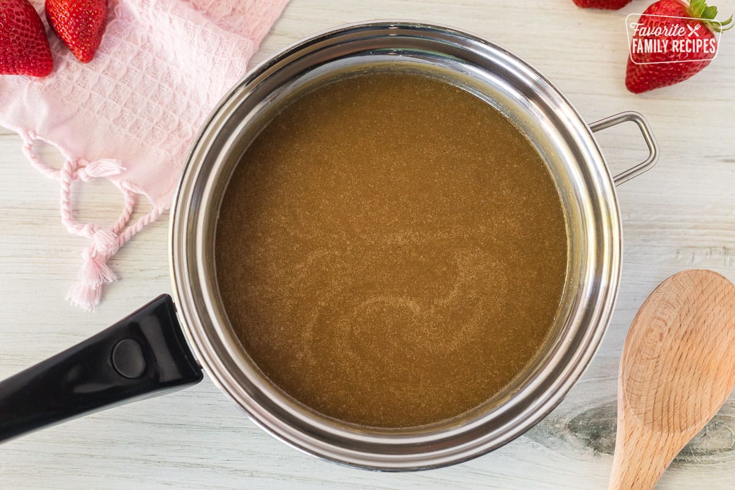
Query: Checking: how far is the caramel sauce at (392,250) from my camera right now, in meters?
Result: 0.422 meters.
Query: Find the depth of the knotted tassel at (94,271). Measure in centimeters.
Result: 43.6 centimeters.
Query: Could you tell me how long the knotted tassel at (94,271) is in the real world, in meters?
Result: 0.047 meters.
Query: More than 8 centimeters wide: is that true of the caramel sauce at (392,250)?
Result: Yep.
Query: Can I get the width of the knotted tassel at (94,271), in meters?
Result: 0.021 meters.
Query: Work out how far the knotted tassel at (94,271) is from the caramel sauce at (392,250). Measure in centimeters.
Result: 17.1 centimeters.
